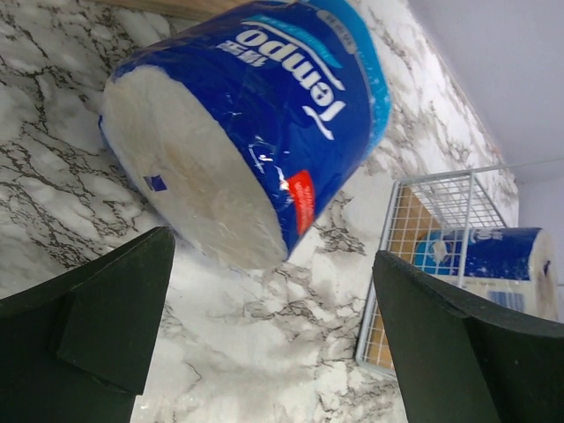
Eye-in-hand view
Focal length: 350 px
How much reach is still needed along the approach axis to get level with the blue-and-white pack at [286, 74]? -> about 0.042 meters
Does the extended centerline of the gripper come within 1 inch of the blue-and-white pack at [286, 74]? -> nope
